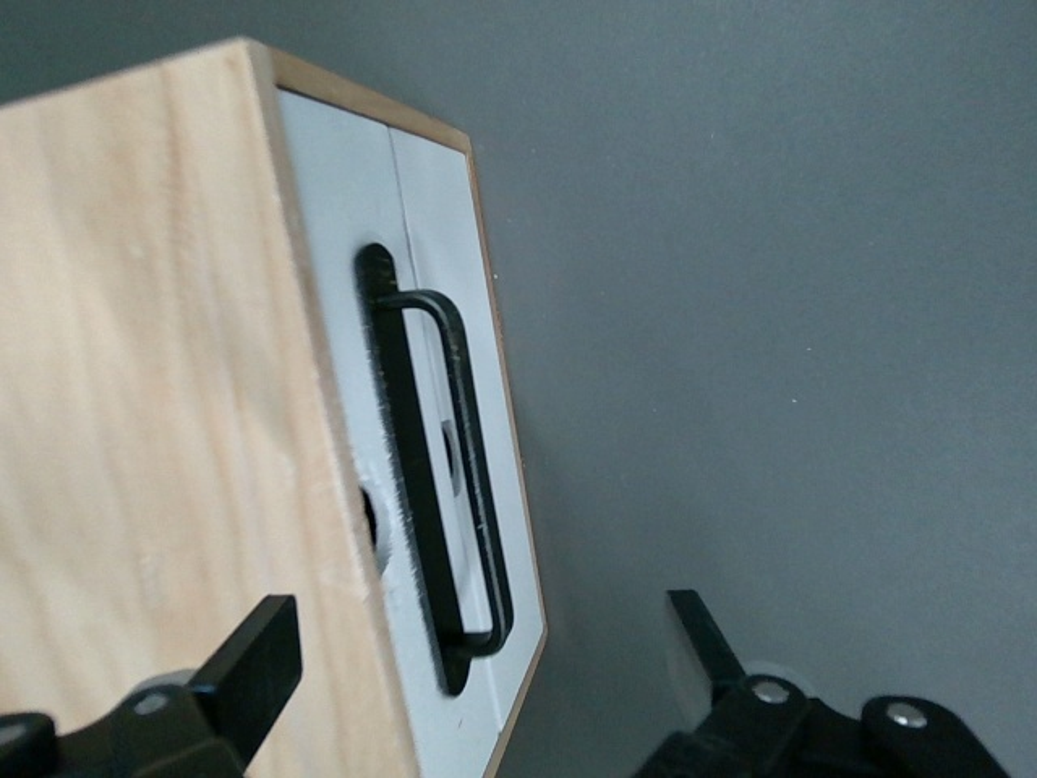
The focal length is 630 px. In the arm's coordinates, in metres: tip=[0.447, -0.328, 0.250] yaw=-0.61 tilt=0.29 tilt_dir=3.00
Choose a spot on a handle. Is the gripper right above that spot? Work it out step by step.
Handle: at (462, 647)
Spot straight below the gripper: (608, 407)
Error right in the image ≈ -0.046 m
Error up in the image ≈ -0.077 m
Image right, in the arm's axes = (cos(yaw), sin(yaw)) = (cos(-0.61), sin(-0.61)) = (0.820, -0.573)
Image up, in the arm's axes = (-sin(yaw), cos(yaw)) = (0.573, 0.820)
Move = error right × image right + error up × image up = -0.046 × (0.820, -0.573) + (-0.077) × (0.573, 0.820) = (-0.082, -0.037) m
Target = tip + move = (0.447, -0.328) + (-0.082, -0.037) = (0.365, -0.365) m
Distance to move = √((-0.082)² + (-0.037)²) = 0.090 m
Lined up (within 0.02 m)? 0.090 ≥ 0.02, so no
